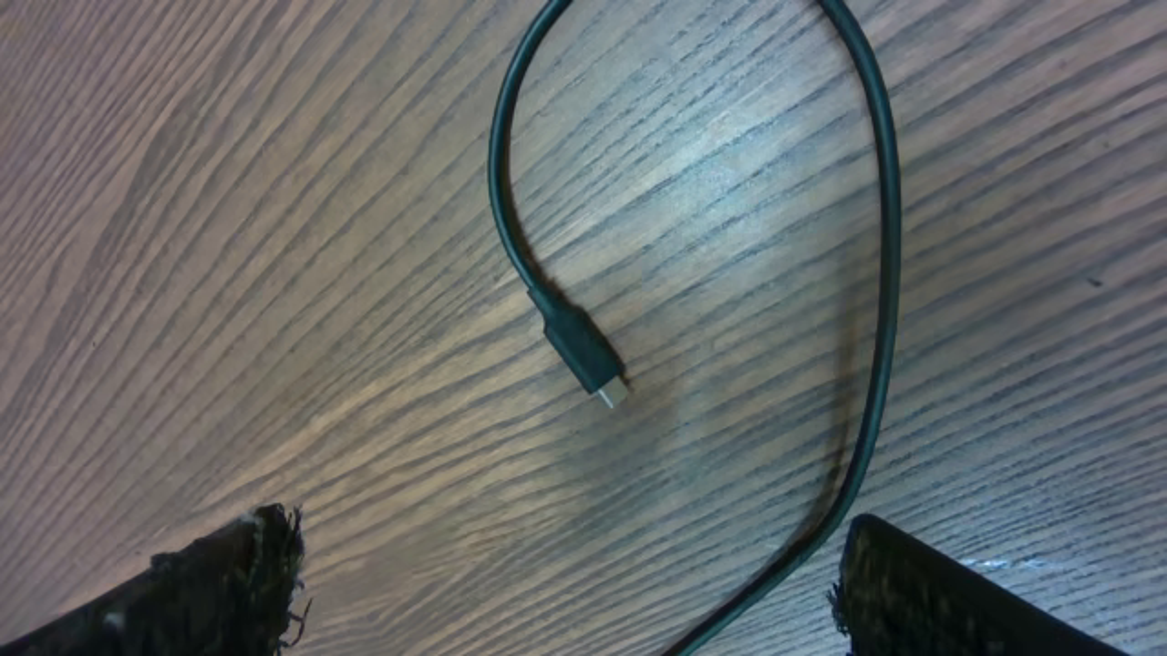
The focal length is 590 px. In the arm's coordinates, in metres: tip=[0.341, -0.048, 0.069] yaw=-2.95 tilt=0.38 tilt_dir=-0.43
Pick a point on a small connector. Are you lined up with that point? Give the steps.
Small connector: at (589, 356)
Going straight down, the gripper lands at: (666, 393)
Error right in the image ≈ -0.023 m
Error up in the image ≈ 0.009 m
Image right, in the arm's axes = (cos(yaw), sin(yaw)) = (cos(-2.95), sin(-2.95)) = (-0.982, -0.190)
Image up, in the arm's axes = (-sin(yaw), cos(yaw)) = (0.190, -0.982)
Move = error right · image right + error up · image up = -0.023 · (-0.982, -0.190) + 0.009 · (0.190, -0.982) = (0.024, -0.004) m
New position = tip + move = (0.341, -0.048) + (0.024, -0.004) = (0.365, -0.052) m
Length of the move = √(0.024² + (-0.004)²) = 0.024 m
Lined up (within 0.02 m)? 0.024 ≥ 0.02, so no
